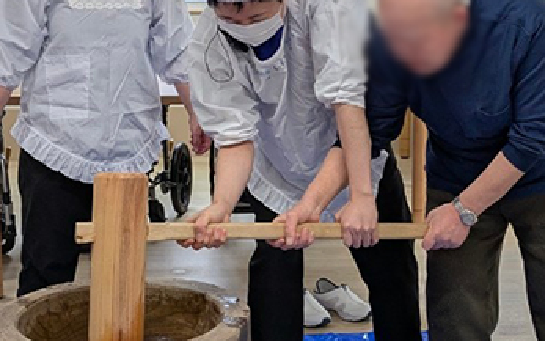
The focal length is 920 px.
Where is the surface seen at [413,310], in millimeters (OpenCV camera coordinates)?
(338, 334, 2234)

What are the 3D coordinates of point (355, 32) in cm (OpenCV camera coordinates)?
(5, -8, 52)

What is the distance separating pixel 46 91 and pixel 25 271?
45cm

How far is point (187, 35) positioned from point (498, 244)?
893 millimetres

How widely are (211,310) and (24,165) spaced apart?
678mm

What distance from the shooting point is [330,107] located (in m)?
1.85

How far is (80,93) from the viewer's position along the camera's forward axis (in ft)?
6.93

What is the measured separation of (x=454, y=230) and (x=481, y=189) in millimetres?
97

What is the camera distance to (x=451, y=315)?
1.97m

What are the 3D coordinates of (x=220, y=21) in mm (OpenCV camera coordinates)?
(-97, -279, 1699)

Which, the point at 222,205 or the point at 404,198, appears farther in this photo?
the point at 404,198

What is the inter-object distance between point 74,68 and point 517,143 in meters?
1.01

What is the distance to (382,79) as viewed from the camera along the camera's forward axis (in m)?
0.52

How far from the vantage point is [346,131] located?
5.73 ft

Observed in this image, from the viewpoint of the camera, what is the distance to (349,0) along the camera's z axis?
529mm

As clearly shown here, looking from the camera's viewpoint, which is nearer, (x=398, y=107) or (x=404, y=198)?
(x=398, y=107)

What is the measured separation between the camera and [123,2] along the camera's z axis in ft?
6.82

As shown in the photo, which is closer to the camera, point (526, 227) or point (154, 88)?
point (526, 227)

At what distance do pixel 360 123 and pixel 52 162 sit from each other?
2.59ft

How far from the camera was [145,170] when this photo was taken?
2.29 meters

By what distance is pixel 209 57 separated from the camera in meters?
1.81
